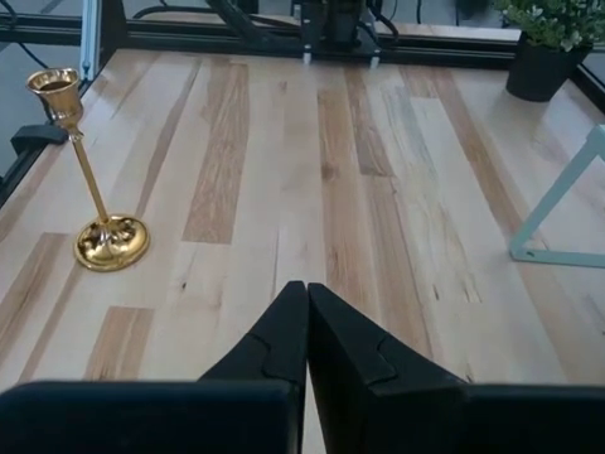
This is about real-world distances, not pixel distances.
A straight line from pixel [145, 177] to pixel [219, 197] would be 8.5 cm long.
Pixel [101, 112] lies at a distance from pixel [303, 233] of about 31.4 cm.
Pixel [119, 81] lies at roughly 55.4 cm from the camera.
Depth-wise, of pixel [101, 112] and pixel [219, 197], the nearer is pixel [219, 197].
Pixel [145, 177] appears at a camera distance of 41.9 cm.
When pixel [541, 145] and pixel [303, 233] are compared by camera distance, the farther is pixel [541, 145].
